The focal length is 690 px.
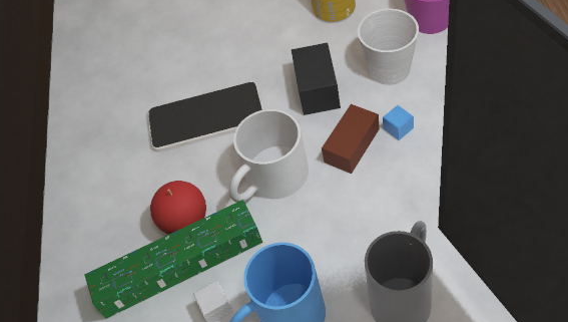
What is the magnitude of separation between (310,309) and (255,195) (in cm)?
20.9

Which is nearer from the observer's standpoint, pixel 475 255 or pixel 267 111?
pixel 475 255

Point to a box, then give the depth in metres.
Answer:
(316, 78), 0.904 metres

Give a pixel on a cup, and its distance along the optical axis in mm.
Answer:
(389, 36), 948 mm

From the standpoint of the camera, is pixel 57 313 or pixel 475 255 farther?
pixel 57 313

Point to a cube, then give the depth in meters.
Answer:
(212, 302), 0.769 meters

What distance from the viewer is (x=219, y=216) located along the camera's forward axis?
32.26 inches

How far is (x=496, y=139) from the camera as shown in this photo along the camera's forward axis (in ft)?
1.636

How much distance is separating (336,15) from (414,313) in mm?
486

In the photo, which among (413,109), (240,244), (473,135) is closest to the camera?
(473,135)

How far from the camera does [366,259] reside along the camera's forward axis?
2.243 ft

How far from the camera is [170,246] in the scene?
0.807 meters

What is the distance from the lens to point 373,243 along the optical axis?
692 millimetres

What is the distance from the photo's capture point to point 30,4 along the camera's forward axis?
1230 mm

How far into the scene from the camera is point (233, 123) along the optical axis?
937mm

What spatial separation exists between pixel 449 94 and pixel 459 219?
0.524 feet

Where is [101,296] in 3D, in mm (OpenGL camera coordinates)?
(-202, -150, -784)

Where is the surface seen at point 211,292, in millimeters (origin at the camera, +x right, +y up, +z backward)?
(-79, -145, -776)

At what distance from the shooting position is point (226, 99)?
3.160ft

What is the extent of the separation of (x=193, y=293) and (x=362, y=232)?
8.15 inches
